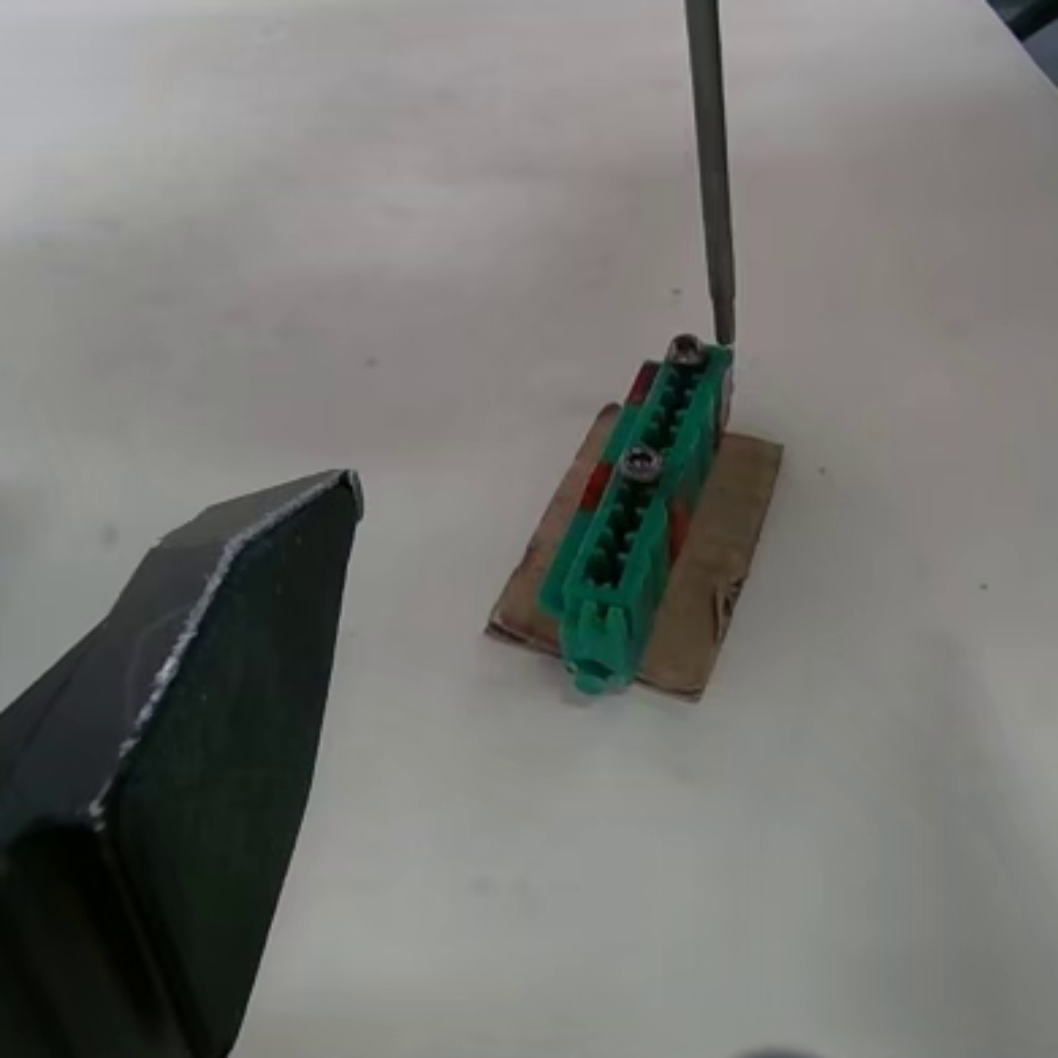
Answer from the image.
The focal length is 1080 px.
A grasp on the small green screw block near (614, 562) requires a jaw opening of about 1.4 cm.
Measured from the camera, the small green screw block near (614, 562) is 12.8 cm away.
